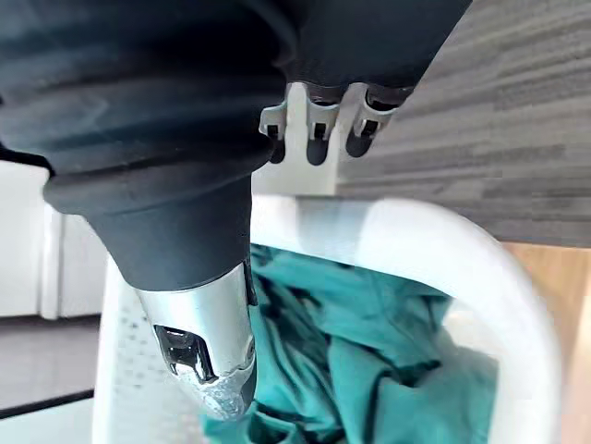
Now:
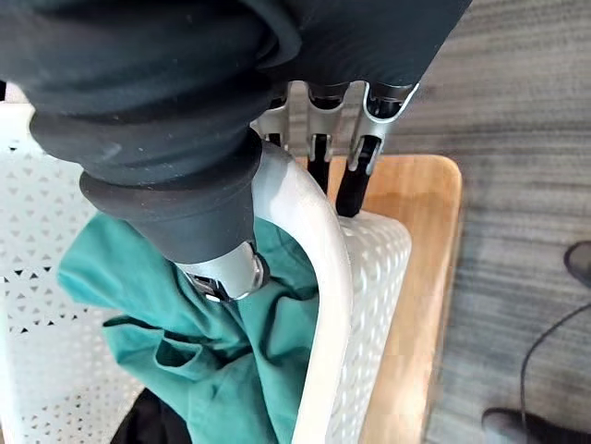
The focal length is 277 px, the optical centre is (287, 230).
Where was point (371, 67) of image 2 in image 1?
on the gripper
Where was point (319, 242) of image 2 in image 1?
moved
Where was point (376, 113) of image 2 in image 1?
on the gripper
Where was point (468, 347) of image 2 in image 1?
out of view
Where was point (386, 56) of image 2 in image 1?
on the gripper
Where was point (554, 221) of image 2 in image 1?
out of view
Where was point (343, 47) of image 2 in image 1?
on the gripper
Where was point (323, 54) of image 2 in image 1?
on the gripper
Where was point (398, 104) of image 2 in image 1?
on the gripper
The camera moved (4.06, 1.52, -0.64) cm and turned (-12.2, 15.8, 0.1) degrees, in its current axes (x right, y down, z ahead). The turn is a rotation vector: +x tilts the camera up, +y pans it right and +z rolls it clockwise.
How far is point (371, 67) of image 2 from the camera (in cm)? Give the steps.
In image 1: it moves with the camera, so can't triangulate
Depth ≈ 8.5 cm
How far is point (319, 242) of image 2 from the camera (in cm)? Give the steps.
In image 1: it moved, so can't triangulate
Depth ≈ 8.5 cm
